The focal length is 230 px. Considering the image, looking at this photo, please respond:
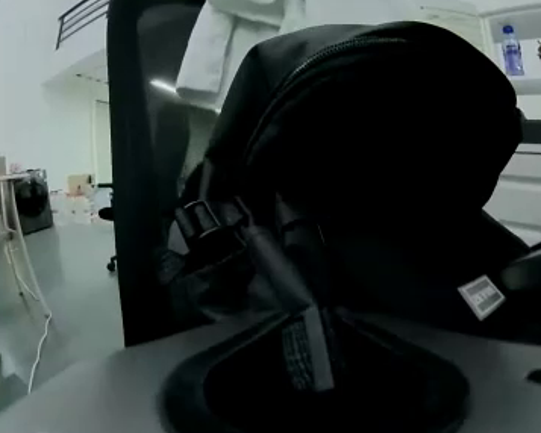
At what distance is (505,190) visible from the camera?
322mm

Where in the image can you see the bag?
(382, 164)

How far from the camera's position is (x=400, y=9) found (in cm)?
19.9

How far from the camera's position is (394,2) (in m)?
0.196

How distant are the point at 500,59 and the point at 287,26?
0.844 m

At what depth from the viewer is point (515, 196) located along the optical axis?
308 millimetres

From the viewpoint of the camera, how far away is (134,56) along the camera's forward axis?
8.82 inches

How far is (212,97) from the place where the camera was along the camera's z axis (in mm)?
221

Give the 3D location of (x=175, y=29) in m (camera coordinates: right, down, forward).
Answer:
(-0.135, -0.241, 0.242)

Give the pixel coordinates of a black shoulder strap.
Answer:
(278,270)

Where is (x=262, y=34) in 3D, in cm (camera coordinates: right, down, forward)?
(-1.6, -21.0, 22.1)

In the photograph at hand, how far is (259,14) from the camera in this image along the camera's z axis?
0.675ft

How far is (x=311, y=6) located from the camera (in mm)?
175
